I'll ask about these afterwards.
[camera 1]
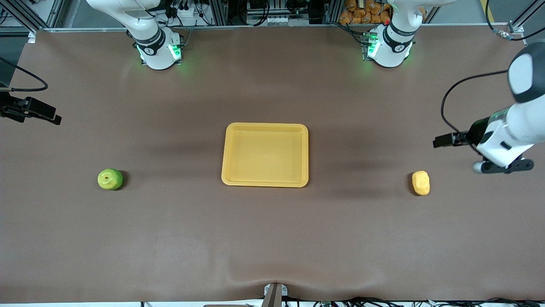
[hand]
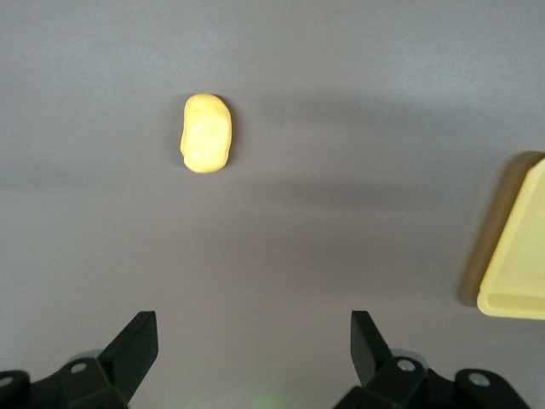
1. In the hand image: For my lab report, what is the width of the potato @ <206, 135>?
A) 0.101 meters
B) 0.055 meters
B
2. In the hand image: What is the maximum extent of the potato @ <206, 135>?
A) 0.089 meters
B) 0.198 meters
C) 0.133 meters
A
